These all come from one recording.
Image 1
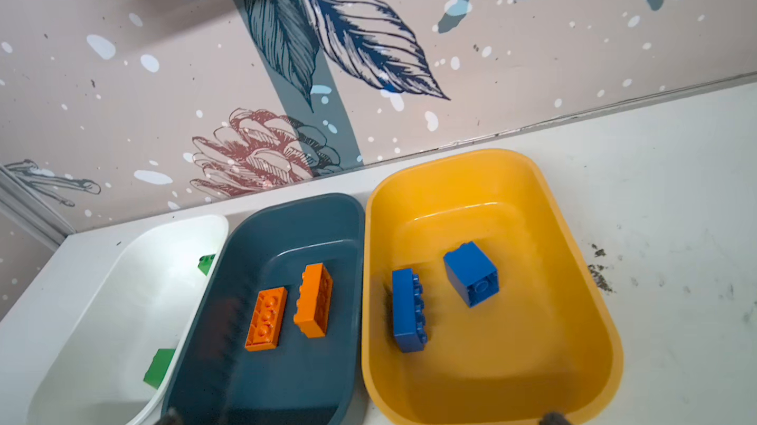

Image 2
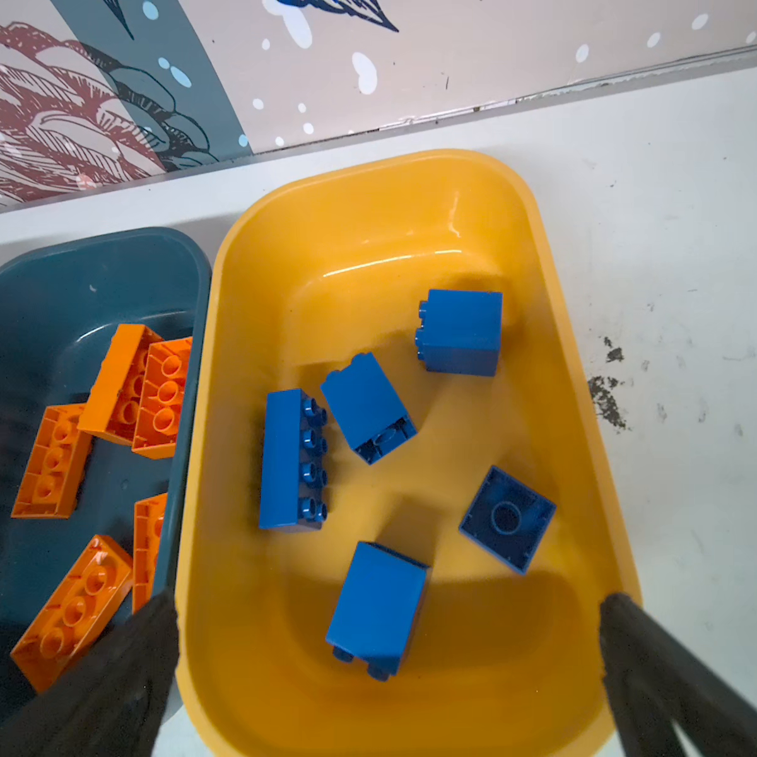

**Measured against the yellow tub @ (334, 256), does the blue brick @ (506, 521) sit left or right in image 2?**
right

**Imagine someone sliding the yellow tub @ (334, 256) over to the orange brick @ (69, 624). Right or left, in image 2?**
left

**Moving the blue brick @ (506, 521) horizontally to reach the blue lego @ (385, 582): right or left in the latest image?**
left

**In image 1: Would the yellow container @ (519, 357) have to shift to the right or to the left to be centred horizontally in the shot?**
left

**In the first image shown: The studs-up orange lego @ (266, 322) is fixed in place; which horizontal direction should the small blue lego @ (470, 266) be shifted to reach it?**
left

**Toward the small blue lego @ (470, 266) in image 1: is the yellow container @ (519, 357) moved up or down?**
up

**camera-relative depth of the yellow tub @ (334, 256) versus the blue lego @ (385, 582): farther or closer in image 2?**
farther

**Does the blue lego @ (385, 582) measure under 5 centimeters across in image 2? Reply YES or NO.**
YES

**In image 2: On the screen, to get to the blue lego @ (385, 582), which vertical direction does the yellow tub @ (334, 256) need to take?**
down

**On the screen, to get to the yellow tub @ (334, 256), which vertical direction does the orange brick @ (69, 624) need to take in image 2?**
up

